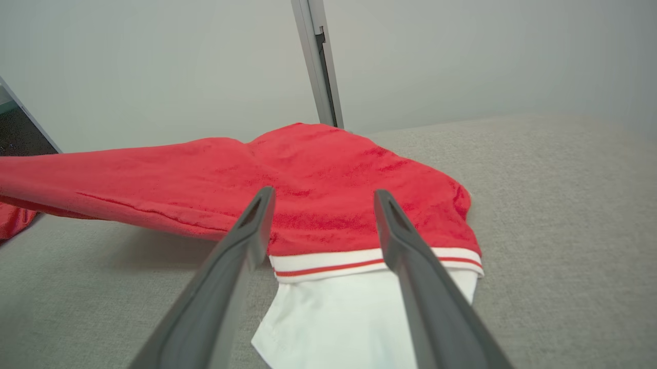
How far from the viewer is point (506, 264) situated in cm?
17.9

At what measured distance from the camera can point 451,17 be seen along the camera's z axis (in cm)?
51.5

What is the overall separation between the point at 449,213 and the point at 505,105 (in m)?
0.553

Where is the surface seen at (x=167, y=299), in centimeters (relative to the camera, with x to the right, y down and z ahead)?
(-13.5, 10.0, 20.9)

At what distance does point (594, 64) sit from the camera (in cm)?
51.7

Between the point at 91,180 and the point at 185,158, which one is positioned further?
the point at 185,158

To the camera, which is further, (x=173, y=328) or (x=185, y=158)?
(x=185, y=158)

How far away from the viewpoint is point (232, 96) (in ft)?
2.249

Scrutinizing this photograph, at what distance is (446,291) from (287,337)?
139 millimetres

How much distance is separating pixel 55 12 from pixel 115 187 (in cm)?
80.5

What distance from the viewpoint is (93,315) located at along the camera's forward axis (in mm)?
211

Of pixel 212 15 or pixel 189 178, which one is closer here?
pixel 189 178

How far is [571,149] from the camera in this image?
0.270 m

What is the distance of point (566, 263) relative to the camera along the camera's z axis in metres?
0.171

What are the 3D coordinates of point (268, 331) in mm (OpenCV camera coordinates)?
(-41, 103, 171)

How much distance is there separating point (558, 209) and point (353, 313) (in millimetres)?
195

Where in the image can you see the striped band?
(328, 264)

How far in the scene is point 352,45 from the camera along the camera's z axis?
1.891 ft
